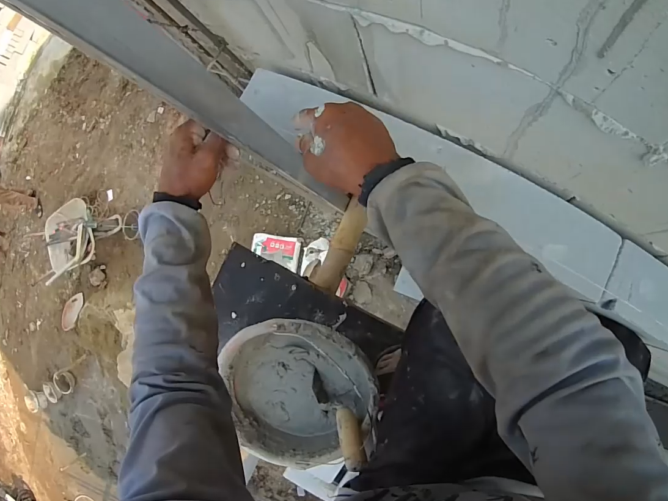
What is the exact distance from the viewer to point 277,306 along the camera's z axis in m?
0.804

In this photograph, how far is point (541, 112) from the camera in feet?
0.975

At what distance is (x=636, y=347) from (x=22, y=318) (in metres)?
6.228

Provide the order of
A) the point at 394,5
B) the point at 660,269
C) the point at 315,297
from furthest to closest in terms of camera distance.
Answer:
1. the point at 315,297
2. the point at 660,269
3. the point at 394,5

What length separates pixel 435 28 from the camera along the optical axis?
263mm

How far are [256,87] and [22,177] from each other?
19.035 feet

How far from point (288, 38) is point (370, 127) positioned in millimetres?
207

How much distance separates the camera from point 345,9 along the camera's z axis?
29.5 centimetres

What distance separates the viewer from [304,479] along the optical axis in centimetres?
201.1

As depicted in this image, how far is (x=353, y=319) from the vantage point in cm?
76.8

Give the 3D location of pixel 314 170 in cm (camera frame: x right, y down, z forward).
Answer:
(-1.7, -6.8, 31.9)

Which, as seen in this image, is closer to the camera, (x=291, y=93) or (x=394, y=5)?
(x=394, y=5)

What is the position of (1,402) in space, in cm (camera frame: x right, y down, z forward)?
(-613.2, 300.4, 450.6)

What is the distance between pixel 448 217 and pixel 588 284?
12.17 inches

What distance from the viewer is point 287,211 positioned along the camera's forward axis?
9.648ft

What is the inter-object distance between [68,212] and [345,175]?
12.679 feet

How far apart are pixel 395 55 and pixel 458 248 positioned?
0.221 m

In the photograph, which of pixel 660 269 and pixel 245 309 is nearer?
pixel 660 269

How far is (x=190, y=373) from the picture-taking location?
325 mm

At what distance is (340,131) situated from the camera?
0.979 ft

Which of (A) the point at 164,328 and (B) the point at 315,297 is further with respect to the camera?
(B) the point at 315,297

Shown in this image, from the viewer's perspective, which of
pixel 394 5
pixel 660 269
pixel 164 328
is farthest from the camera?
pixel 660 269

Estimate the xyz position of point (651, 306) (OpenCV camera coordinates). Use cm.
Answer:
(44.9, 8.8, 38.6)
